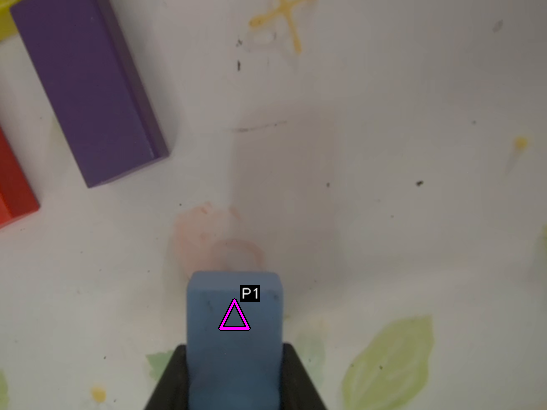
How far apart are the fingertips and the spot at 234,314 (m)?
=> 0.026
